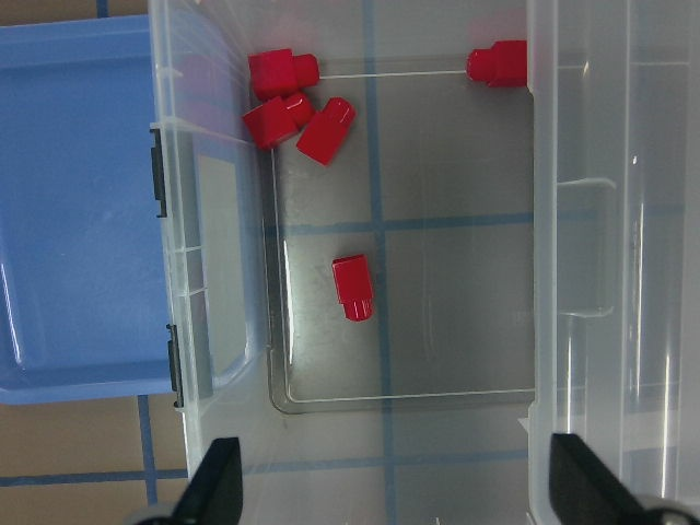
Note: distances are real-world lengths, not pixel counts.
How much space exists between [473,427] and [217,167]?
0.348 meters

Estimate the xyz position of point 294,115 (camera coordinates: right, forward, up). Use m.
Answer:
(-0.050, 0.438, 0.129)

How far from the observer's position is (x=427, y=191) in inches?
18.89

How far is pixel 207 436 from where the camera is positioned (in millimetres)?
342

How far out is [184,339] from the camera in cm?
32.3

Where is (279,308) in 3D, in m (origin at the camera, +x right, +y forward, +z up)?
(-0.071, 0.492, -0.043)

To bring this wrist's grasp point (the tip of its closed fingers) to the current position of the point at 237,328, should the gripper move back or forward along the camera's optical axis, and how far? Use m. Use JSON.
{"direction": "forward", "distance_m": 0.244}

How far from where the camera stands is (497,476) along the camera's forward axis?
0.512 metres

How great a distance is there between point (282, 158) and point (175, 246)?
0.613ft

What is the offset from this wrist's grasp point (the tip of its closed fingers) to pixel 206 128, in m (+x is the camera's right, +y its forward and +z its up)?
(-0.114, 0.191, 0.152)

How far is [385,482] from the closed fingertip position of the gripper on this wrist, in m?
0.389

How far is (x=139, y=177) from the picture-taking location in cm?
47.8

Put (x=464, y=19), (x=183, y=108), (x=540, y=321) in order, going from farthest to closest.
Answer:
(x=540, y=321), (x=464, y=19), (x=183, y=108)

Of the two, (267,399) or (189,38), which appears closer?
(189,38)

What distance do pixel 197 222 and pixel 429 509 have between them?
0.377 meters

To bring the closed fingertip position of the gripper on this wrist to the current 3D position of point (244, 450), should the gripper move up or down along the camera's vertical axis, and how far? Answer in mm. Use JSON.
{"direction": "down", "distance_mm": 102}

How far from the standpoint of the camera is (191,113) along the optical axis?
0.329 metres

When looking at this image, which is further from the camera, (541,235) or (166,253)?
(541,235)

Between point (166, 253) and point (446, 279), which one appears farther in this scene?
point (446, 279)

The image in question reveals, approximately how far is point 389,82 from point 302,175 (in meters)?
0.117

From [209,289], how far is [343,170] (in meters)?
0.188

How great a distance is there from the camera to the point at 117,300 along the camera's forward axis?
49.2 centimetres

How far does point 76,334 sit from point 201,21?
1.061 ft

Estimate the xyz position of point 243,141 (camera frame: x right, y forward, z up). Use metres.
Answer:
(-0.094, 0.433, 0.105)

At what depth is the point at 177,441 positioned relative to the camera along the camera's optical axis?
1.674 ft

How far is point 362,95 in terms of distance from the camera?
0.468 m

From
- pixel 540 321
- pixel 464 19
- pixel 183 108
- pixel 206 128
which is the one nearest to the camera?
pixel 183 108
